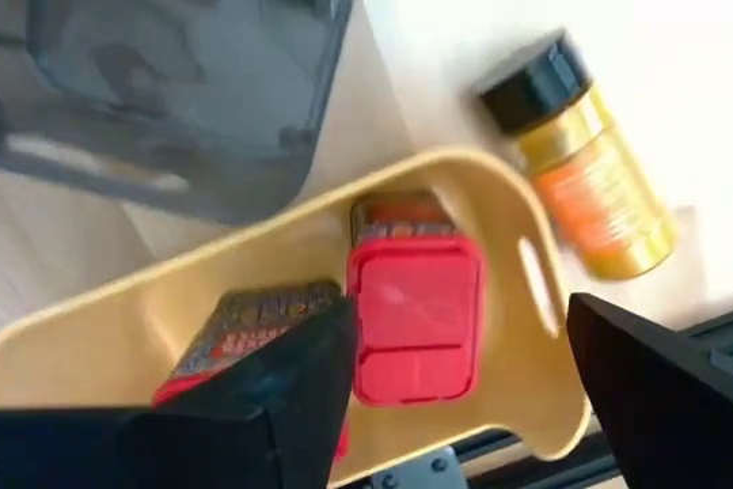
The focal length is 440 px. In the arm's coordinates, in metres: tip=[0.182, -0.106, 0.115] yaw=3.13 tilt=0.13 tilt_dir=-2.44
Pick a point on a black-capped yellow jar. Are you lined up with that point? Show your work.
Black-capped yellow jar: at (588, 162)
Going straight down, the gripper lands at: (432, 262)
Error right in the picture ≈ 0.071 m
Error up in the picture ≈ 0.032 m
Picture right, in the arm's axes = (cos(yaw), sin(yaw)) = (cos(3.13), sin(3.13)) = (-1.000, 0.012)
Picture up, in the arm's axes = (-sin(yaw), cos(yaw)) = (-0.012, -1.000)
Move = error right · picture right + error up · picture up = 0.071 · (-1.000, 0.012) + 0.032 · (-0.012, -1.000) = (-0.071, -0.031) m
New position = tip + move = (0.182, -0.106) + (-0.071, -0.031) = (0.111, -0.137) m
Length of the move = √((-0.071)² + (-0.031)²) = 0.077 m
Lined up (within 0.02 m)? 0.077 ≥ 0.02, so no
